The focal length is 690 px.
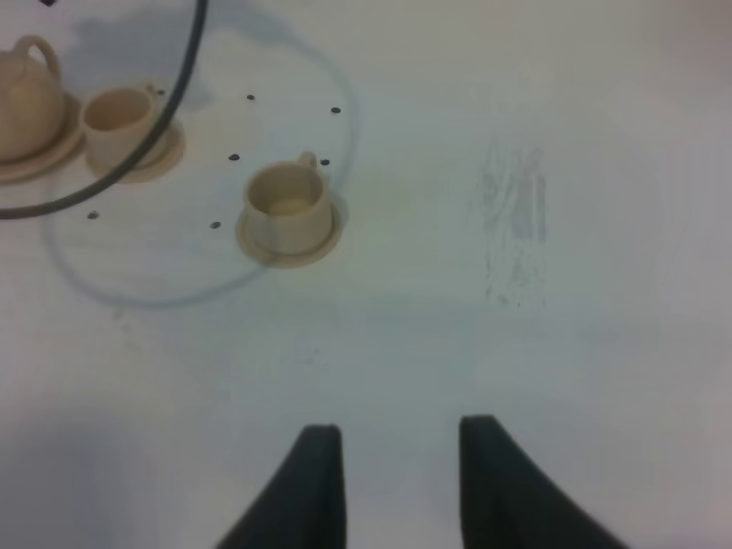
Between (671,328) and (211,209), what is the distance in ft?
1.05

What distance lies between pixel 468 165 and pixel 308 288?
0.17m

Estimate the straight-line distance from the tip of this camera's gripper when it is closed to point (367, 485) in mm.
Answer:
260

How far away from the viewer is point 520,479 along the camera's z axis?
9.4cm

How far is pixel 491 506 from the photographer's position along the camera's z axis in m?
0.09

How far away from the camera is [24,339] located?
0.44 metres

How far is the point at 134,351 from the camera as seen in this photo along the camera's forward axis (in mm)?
427

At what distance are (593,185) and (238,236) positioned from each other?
0.26 metres

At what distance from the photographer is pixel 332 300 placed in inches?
17.57

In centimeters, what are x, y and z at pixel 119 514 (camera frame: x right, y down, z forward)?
(-12.7, 12.2, 36.3)

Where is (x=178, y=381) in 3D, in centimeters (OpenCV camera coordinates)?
(-11.0, 6.1, 41.2)

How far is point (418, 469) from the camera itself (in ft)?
1.22

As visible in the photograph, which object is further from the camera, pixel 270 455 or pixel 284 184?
pixel 284 184

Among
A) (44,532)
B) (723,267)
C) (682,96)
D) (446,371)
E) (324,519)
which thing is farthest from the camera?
(682,96)

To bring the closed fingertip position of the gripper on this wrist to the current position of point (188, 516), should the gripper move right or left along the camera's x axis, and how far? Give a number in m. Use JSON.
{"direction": "left", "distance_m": 0.096}

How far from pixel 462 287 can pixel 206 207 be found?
0.20 m

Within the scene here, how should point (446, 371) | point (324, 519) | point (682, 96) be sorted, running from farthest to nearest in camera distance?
point (682, 96)
point (446, 371)
point (324, 519)

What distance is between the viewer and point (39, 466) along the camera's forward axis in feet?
1.25

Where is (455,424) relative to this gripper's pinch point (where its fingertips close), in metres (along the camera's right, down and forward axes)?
(0.047, 0.051, 0.269)

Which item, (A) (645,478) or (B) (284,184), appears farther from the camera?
(B) (284,184)

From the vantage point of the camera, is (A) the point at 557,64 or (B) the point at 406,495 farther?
(A) the point at 557,64

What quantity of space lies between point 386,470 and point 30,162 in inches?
14.41

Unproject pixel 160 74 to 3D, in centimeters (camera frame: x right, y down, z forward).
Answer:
(-17.7, -17.8, 60.7)

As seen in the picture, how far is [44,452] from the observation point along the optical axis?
1.270ft

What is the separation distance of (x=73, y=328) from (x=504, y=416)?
27.2 cm

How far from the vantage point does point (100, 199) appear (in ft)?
1.68

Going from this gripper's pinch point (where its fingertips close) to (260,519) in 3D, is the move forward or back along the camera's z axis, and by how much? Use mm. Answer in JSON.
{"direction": "back", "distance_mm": 34}
